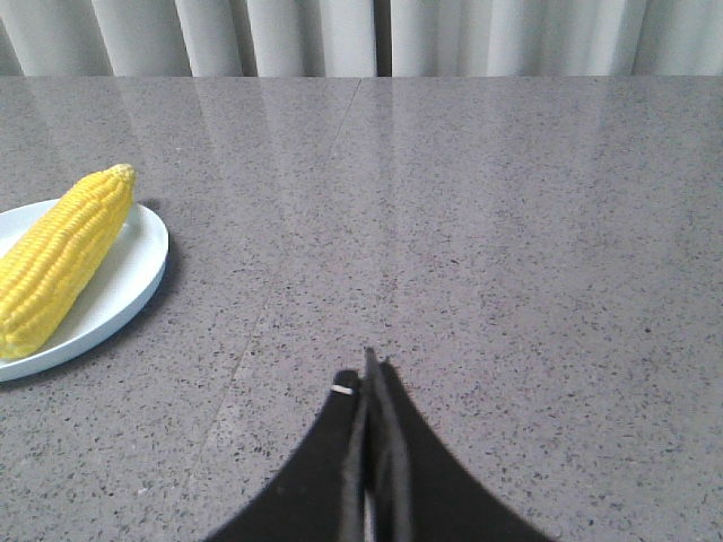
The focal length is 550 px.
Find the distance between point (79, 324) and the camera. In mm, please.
around 356 mm

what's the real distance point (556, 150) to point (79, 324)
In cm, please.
around 41.3 cm

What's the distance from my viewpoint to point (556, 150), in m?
around 0.508 m

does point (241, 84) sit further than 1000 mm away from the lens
no

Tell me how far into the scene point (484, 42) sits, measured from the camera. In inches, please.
around 25.7 in

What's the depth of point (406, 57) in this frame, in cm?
around 67.5 cm

